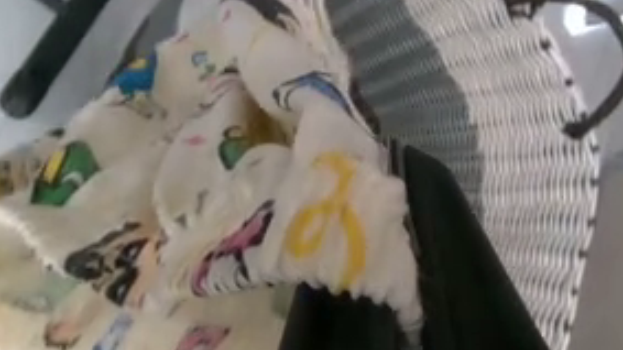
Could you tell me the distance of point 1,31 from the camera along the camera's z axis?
0.83 metres

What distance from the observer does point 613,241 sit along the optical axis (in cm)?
128.2

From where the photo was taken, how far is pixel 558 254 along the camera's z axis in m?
0.67

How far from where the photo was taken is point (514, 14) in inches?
25.55

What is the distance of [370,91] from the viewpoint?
86.4 centimetres

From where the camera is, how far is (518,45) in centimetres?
66.9

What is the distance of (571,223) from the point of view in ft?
2.20

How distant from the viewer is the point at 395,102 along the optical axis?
2.801 ft
